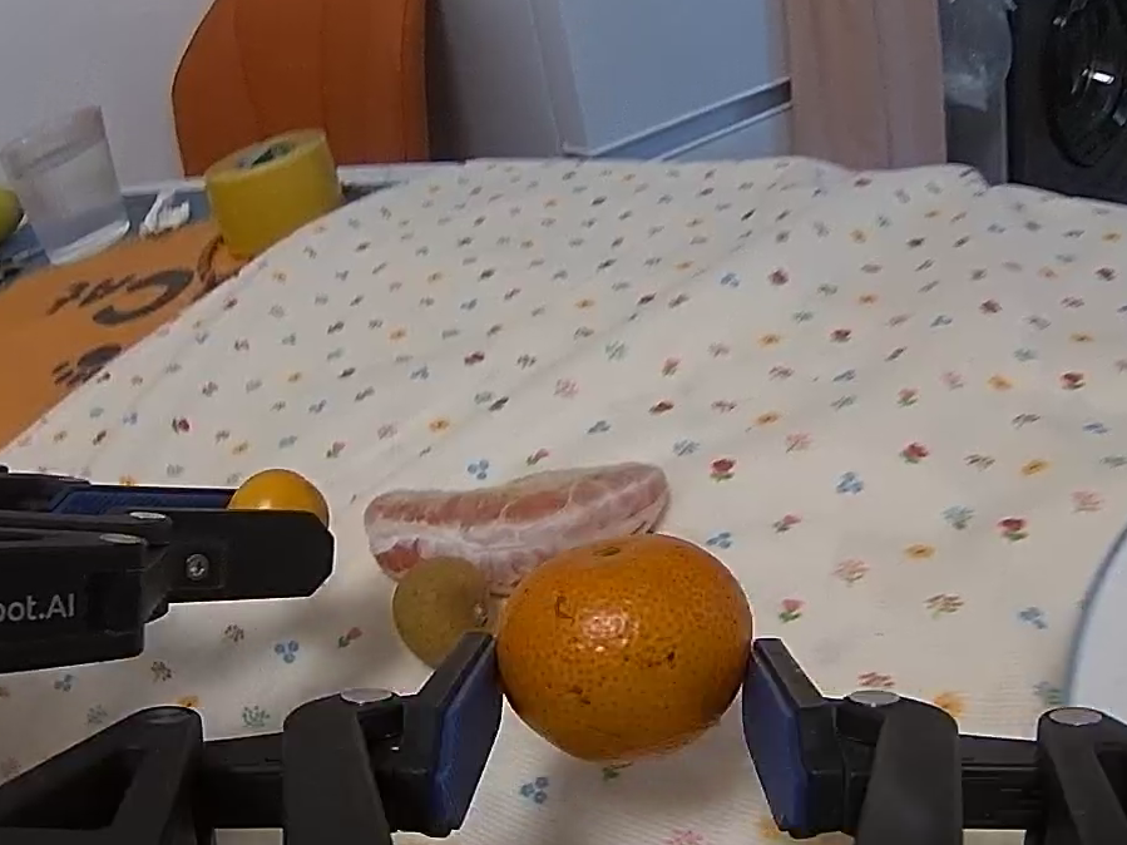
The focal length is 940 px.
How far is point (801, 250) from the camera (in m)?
0.374
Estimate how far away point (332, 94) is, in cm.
105.0
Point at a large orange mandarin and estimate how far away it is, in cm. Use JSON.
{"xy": [627, 665], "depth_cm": 12.7}
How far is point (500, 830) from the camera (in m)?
0.190
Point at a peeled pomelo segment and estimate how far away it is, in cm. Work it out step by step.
Position in the image: (520, 517)
Edges: (371, 553), (664, 514)
Span in the image = √((664 − 371)² + (553 − 514)²) = 296 px
Physical span ≈ 8.3 cm
Depth = focal length × physical span / span in the image = 940 × 8.3 / 296 = 26.4 cm
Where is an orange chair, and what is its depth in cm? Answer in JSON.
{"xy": [307, 38], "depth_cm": 106.8}
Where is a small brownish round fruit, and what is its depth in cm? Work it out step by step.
Position in the image: (441, 604)
Edges: (398, 636), (481, 574)
Span in the image = √((481 − 398)² + (636 − 574)²) = 104 px
Physical span ≈ 2.6 cm
Depth = focal length × physical span / span in the image = 940 × 2.6 / 104 = 23.5 cm
